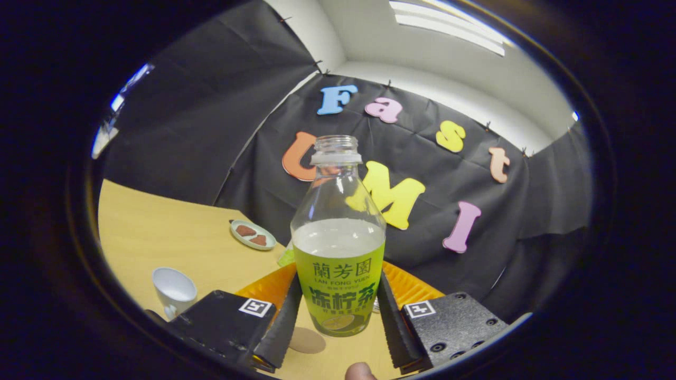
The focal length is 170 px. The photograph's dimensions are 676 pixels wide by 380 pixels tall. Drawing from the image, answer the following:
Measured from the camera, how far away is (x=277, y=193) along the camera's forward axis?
83.6 cm

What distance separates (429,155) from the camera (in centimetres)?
75.4

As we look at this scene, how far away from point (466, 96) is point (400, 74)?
0.608 metres

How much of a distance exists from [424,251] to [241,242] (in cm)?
71.3

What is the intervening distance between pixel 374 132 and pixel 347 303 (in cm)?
90.1

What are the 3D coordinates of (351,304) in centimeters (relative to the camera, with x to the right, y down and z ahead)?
(0.6, 8.7, 9.1)

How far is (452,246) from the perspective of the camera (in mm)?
613

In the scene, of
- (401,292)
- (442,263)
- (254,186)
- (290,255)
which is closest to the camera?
(401,292)

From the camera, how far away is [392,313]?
65 millimetres

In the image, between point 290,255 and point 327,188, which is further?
point 290,255

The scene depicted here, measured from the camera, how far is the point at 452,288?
21.44 inches

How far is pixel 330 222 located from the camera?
9.2 centimetres

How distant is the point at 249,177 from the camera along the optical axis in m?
0.892

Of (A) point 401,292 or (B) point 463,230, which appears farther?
(B) point 463,230

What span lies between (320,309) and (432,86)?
156.0 centimetres

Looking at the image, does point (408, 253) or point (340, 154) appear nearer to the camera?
point (340, 154)

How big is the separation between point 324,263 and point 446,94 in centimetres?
146.9

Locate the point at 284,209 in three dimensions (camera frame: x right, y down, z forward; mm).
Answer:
(-286, 94, 808)

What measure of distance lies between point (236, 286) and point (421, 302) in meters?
0.343

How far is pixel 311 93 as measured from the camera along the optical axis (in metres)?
1.031

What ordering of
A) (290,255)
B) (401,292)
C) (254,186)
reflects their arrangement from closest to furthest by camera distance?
1. (401,292)
2. (290,255)
3. (254,186)

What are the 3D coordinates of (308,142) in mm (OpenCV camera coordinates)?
(-190, -326, 897)

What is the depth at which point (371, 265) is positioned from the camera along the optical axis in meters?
0.092
